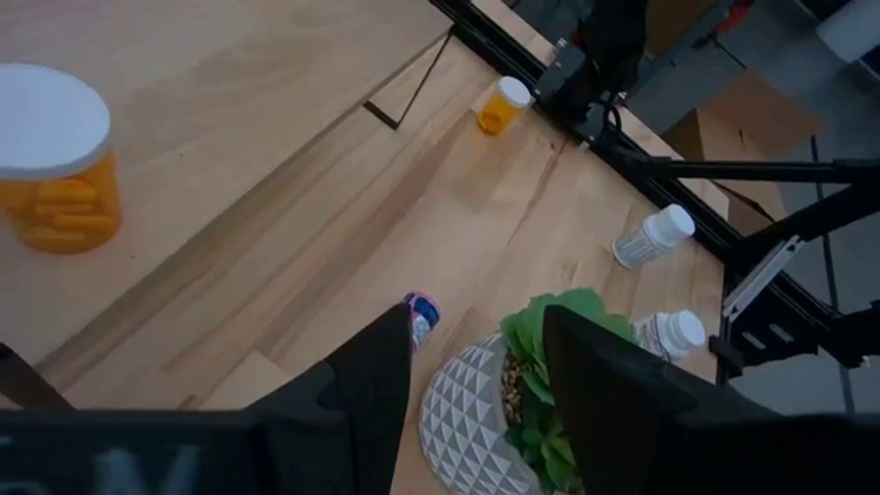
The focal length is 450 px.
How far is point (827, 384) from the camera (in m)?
2.258
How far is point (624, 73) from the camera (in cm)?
61.0
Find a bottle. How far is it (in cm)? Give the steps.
Location: (670, 334)
Edges: (660, 313), (681, 358)
Apparent size = sqrt((681 - 660)^2 + (358 - 313)^2) = 50 px
Real size ≈ 5.0 cm
Depth = focal length * real size / apparent size = 450 * 5.0 / 50 = 45.0 cm
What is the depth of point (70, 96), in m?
0.154
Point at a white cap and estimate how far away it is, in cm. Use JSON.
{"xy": [52, 109], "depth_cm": 14.9}
